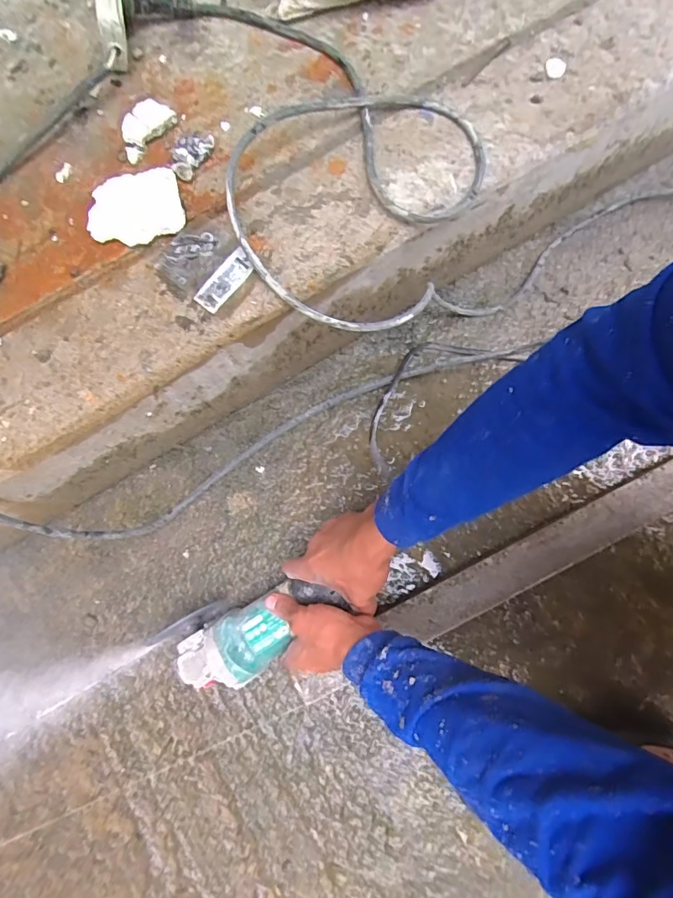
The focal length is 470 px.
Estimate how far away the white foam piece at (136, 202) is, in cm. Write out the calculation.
Edges: (87, 213), (185, 213)
True size: about 9.3 cm
Size in the image = 185 - 87 = 98 px
Distance from the camera = focal length * true size / size in the image = 470 * 9.3 / 98 = 44.6 cm
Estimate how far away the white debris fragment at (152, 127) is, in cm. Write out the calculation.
Edges: (126, 158), (174, 110)
True size: about 6.7 cm
Size in the image = sqrt((174 - 126)^2 + (158 - 110)^2) = 68 px
Distance from the camera = focal length * true size / size in the image = 470 * 6.7 / 68 = 46.3 cm
